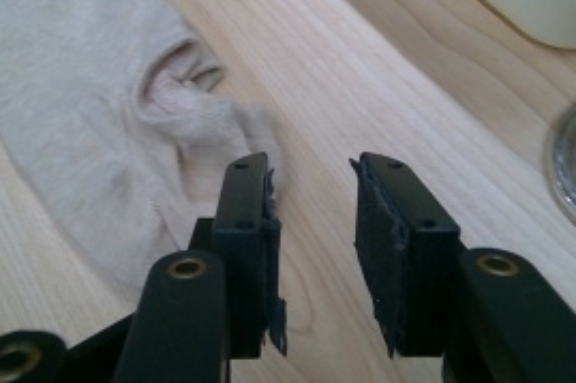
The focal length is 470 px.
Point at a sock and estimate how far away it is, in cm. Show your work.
Position in the image: (93, 69)
Opposite edges: (10, 156), (174, 9)
Apparent size = sqrt((174 - 10)^2 + (156 - 9)^2) = 220 px
Physical size ≈ 8.9 cm
Distance from the camera = focal length * physical size / apparent size = 470 * 8.9 / 220 = 19.0 cm
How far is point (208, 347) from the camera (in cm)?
5.4
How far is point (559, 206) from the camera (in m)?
0.16
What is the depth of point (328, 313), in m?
0.15
